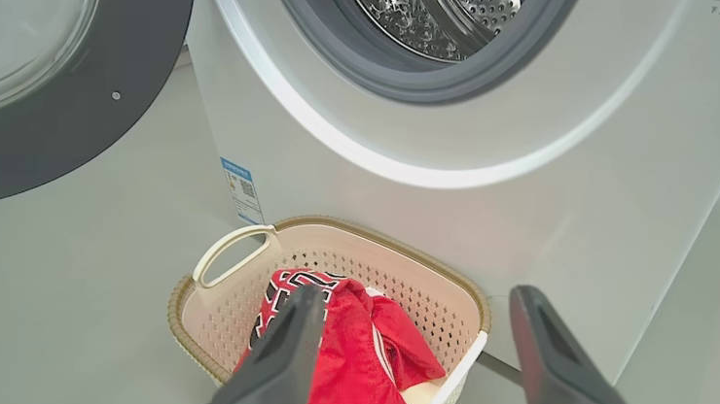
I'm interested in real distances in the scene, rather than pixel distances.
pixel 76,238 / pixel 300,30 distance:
563 mm
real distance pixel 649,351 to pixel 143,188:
914 mm
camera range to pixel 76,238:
832 mm
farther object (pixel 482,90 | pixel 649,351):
Pixel 649,351
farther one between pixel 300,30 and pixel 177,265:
Pixel 177,265
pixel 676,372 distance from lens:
554 mm
